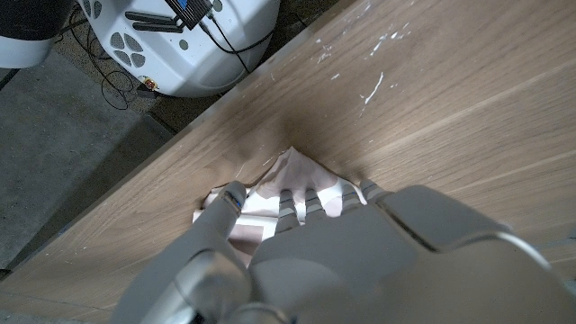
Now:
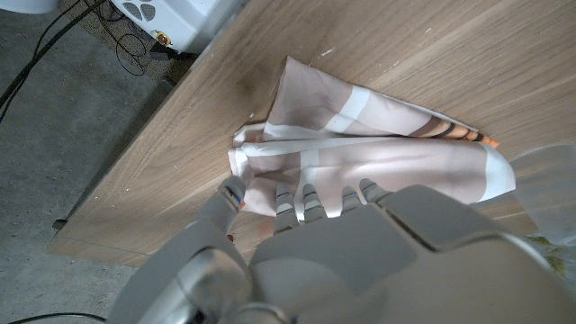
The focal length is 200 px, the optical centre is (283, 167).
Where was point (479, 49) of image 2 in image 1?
[416, 156]
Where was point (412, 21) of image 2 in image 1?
[358, 134]
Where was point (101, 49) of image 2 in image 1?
[86, 83]
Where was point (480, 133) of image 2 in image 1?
hidden
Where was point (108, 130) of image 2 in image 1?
[80, 163]
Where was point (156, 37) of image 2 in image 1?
[143, 81]
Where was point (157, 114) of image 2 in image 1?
[122, 186]
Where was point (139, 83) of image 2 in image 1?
[121, 116]
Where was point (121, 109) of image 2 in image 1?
[97, 142]
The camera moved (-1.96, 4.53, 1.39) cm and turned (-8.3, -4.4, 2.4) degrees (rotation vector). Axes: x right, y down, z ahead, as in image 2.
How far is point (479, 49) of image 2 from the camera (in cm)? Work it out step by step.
Same point in image 1: (416, 156)
Lens distortion: small, but non-square pixels can throw off triangulation
Depth by eye ≈ 16.2 cm
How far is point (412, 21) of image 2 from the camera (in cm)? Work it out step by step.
Same point in image 1: (358, 134)
Lens distortion: small, but non-square pixels can throw off triangulation
Depth by eye ≈ 14.7 cm
